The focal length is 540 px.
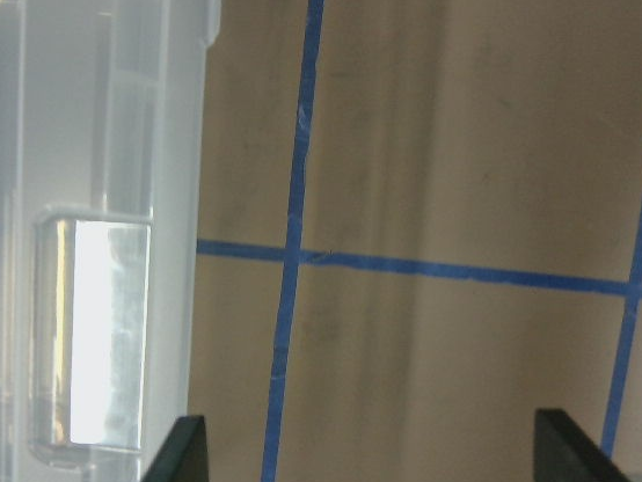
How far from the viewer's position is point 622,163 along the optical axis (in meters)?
0.358

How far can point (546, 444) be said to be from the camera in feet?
0.450

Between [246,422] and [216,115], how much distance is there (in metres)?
0.209

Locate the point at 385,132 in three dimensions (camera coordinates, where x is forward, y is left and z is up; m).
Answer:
(0.351, -0.042, 0.071)

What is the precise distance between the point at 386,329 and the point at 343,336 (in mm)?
30

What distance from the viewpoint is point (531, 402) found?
37.9cm

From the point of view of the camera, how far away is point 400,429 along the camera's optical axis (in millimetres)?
380

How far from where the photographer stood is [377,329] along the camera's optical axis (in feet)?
1.211

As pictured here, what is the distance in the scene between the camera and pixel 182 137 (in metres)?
0.199

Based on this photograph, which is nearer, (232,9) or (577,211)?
(232,9)

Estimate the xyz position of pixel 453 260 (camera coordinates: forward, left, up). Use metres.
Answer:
(0.364, -0.090, -0.013)

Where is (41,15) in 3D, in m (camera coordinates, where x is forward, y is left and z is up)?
(0.196, 0.102, 0.083)

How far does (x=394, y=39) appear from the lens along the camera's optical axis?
0.343 m

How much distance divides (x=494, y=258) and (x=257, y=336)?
16.9cm

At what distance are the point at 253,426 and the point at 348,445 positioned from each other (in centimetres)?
6.8

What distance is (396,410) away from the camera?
378mm

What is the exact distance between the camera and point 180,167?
20.3cm

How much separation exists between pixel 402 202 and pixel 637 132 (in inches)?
6.45

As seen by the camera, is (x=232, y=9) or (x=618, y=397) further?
(x=618, y=397)

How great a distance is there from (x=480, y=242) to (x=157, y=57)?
249 mm

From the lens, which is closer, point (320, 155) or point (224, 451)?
point (320, 155)
